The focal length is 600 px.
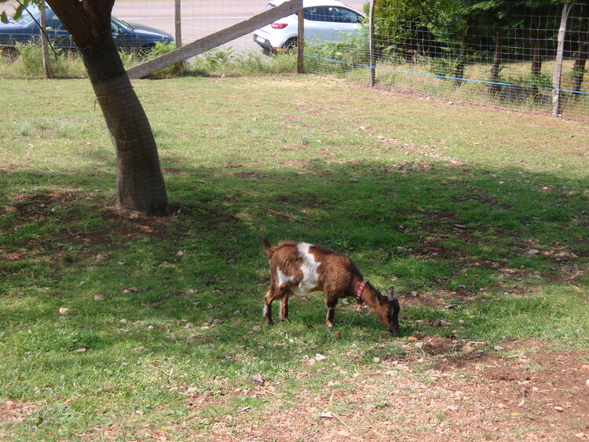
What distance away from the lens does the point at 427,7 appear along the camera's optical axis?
355 inches

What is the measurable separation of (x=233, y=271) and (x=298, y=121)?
24.3ft

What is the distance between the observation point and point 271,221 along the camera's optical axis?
8.45 m

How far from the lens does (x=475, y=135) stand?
43.0 feet

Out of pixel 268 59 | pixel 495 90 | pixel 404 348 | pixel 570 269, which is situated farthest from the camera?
pixel 268 59

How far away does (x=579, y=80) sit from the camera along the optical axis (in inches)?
579

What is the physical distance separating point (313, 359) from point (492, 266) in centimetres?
317

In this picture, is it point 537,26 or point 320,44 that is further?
point 320,44

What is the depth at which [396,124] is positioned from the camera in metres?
13.9

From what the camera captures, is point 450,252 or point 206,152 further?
point 206,152

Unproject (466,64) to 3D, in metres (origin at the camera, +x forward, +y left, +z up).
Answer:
(17.30, -4.95, 4.49)

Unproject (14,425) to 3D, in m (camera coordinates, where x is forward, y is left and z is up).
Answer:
(4.10, 1.90, -1.39)

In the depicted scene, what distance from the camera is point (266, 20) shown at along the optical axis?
18.0m

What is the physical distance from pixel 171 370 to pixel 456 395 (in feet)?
7.45

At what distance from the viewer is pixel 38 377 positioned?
474 centimetres

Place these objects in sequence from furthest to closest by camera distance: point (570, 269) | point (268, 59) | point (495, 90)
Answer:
point (268, 59) → point (495, 90) → point (570, 269)

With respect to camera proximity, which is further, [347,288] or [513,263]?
[513,263]

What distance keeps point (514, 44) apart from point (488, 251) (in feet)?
37.8

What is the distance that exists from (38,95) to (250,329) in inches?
473

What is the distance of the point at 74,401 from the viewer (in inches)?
174

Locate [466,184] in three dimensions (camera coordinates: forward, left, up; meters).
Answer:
(10.20, -2.91, 0.63)

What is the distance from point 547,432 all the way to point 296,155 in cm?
806

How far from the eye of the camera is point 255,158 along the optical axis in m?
11.3
